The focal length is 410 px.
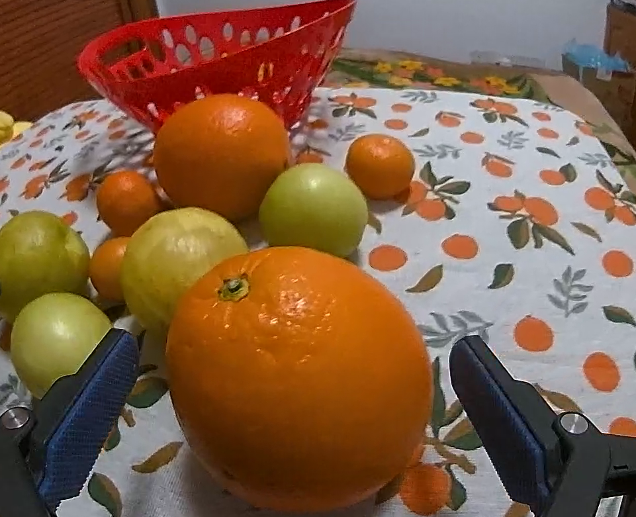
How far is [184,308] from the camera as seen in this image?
0.335 ft

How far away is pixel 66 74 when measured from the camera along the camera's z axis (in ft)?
3.047

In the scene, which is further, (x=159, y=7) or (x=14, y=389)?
(x=159, y=7)

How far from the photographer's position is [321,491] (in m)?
0.090

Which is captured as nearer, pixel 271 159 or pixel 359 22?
pixel 271 159

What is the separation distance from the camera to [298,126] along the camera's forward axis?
34.3cm

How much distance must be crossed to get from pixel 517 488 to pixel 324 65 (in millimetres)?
288

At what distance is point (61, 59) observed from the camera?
892 mm

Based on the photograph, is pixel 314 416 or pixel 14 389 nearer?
pixel 314 416

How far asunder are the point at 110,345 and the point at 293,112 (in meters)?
0.251

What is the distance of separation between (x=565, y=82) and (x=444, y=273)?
1.341 m

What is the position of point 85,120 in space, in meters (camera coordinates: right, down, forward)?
(-0.287, -0.166, 0.425)

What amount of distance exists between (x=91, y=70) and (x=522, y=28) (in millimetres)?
2159

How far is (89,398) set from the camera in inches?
3.12

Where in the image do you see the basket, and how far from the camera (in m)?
[226,59], 0.219 m

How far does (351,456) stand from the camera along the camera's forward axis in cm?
8.7

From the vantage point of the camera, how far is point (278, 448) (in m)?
0.084

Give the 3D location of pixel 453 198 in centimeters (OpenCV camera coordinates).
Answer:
(8.7, -3.7, 24.9)

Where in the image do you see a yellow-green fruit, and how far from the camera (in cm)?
[37, 258], 16.2 cm
